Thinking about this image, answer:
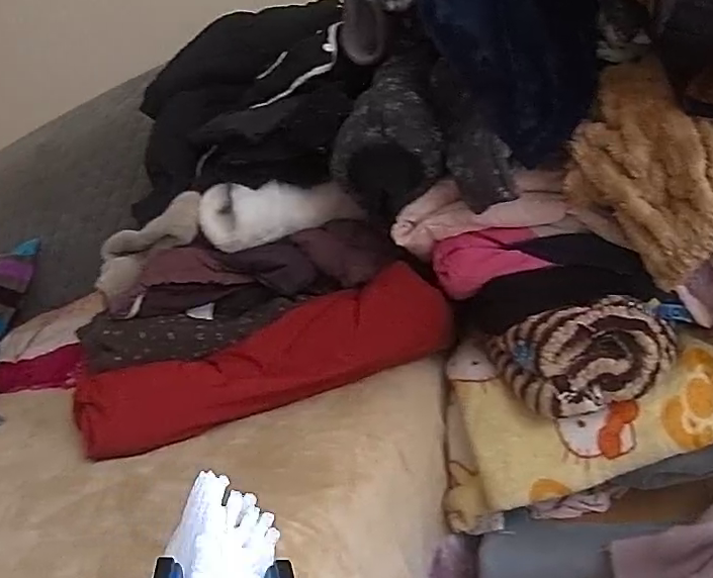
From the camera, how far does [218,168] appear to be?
36.81 inches

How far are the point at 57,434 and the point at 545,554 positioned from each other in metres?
0.75

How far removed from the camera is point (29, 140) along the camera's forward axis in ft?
5.28

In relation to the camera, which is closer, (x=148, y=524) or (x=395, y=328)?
(x=148, y=524)

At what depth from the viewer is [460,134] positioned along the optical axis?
688 millimetres

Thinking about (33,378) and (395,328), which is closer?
(395,328)

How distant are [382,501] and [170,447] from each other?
11.14 inches

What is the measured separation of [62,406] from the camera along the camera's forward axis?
1032mm

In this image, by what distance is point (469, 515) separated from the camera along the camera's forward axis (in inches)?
27.71

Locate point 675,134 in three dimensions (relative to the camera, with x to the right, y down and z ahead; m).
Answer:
(0.313, -0.163, 0.537)

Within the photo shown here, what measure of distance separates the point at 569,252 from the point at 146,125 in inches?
43.30

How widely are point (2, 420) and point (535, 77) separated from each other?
1084 millimetres

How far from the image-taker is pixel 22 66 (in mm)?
1670

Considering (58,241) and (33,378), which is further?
(58,241)

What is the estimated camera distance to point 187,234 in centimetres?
88.8

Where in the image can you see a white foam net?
[224, 573]

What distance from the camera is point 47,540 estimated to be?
562 mm

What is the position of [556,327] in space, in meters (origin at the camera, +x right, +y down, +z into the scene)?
(0.217, 0.033, 0.647)
